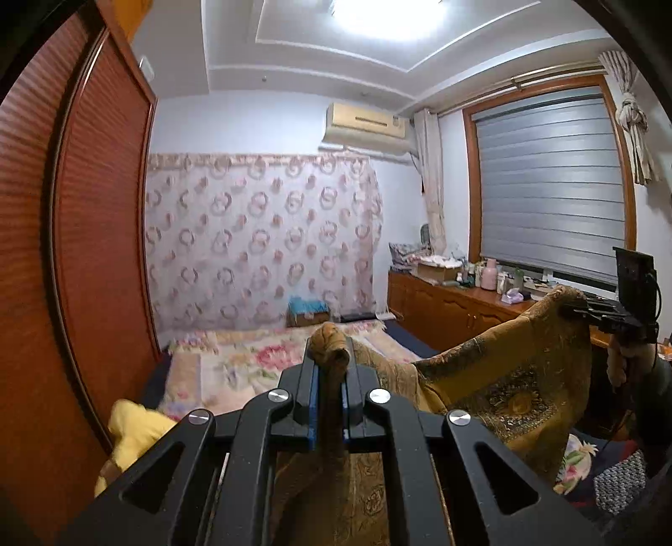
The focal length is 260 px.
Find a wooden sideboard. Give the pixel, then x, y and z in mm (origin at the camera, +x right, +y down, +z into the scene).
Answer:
(454,307), at (945, 190, 1806)

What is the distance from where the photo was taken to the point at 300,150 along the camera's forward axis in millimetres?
2081

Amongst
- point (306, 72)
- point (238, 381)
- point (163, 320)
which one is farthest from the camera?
point (163, 320)

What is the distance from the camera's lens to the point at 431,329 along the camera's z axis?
2.063 meters

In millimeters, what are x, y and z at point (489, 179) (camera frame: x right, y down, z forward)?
(1393, -893, 1829)

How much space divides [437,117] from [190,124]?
2.376 metres

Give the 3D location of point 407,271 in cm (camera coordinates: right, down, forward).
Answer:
(73.5, -9.7, 239.2)

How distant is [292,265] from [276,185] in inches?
28.16

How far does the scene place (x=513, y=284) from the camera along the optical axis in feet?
5.260

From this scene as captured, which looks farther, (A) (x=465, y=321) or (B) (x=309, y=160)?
(B) (x=309, y=160)

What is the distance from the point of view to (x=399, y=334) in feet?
5.334

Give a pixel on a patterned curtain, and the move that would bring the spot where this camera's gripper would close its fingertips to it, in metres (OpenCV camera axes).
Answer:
(261, 235), offset (-0.580, -0.427, 1.994)

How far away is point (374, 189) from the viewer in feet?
7.802

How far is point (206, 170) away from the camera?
6.021 ft

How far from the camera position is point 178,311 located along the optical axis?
1.965 metres

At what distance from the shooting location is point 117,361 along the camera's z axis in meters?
0.675

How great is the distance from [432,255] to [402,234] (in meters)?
0.442

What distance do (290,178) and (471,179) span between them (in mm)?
1613

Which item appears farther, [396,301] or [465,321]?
[396,301]

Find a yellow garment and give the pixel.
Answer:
(135,433)
